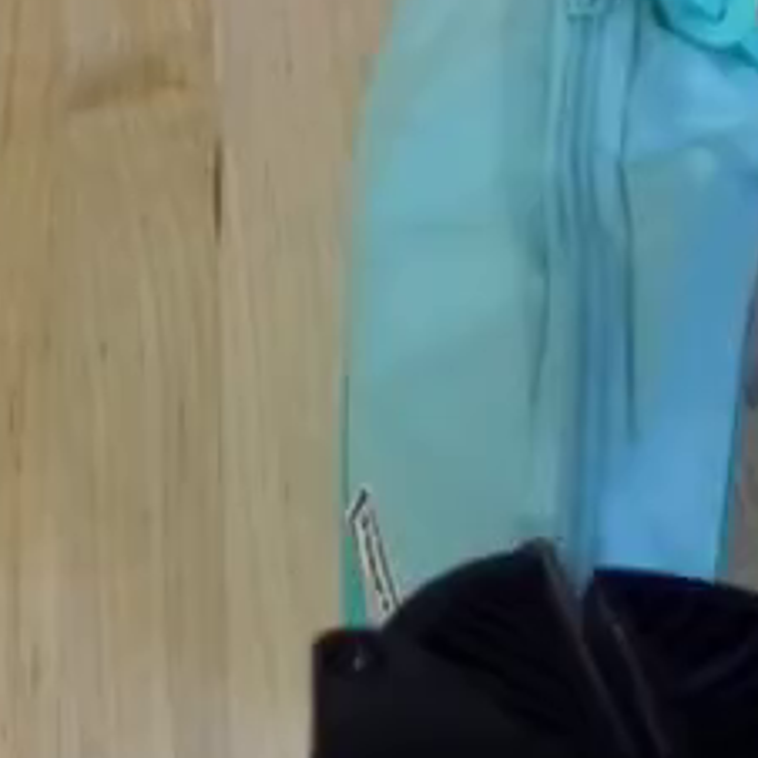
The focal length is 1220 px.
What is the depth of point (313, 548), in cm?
31.8
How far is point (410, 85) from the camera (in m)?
0.283
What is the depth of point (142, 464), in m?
0.334
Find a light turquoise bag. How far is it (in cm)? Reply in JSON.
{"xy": [571, 149], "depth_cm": 25.1}
